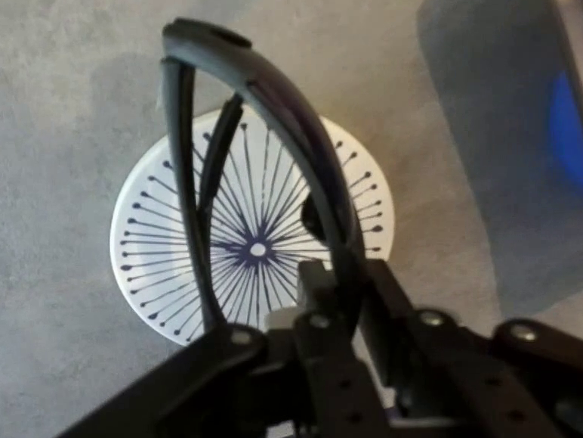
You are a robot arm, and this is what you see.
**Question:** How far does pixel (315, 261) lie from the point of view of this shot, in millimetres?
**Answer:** Roughly 168 millimetres from the viewpoint.

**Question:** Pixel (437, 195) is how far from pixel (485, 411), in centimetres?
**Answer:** Straight line: 13.3 centimetres.

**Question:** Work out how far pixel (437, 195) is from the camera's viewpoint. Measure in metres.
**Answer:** I'd estimate 0.217 metres.

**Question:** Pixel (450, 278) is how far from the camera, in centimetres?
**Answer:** It's roughly 23.9 centimetres from the lens.

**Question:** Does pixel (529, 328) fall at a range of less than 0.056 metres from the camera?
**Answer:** no

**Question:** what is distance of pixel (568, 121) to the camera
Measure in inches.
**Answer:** Approximately 8.0 inches.

